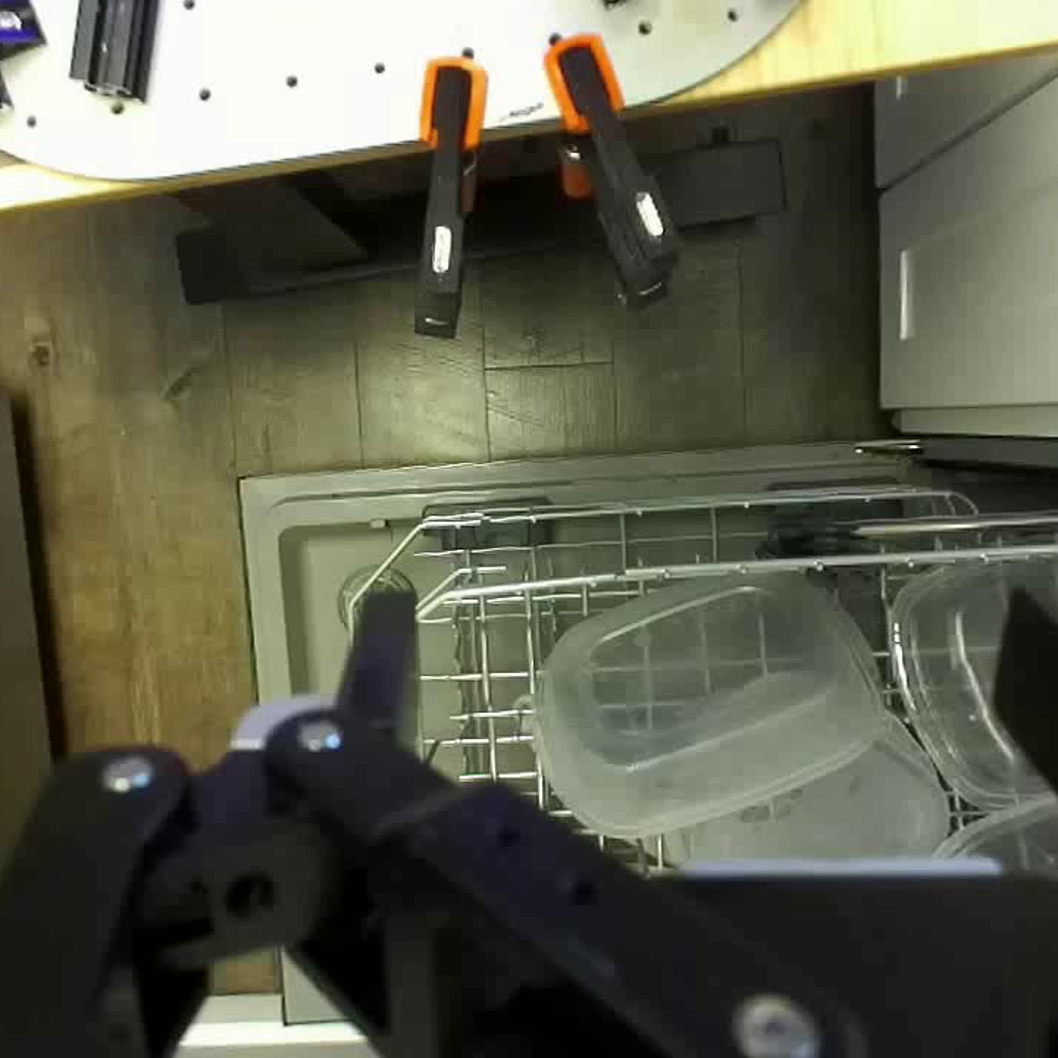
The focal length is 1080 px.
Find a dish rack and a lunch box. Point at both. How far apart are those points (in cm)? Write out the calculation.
Dish rack: pixel (1039, 544), depth ≈ 64.8 cm
Lunch box: pixel (713, 704), depth ≈ 66.7 cm
Difference across the image ≈ 21.6 cm
Depth difference = 66.7 - 64.8 = 1.9 cm
Distance = √(difference across the image² + depth difference²) = √(21.6² + 1.9²) = 21.7 cm
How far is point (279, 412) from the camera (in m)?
1.317
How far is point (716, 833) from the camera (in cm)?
67.4
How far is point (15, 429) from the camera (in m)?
1.318
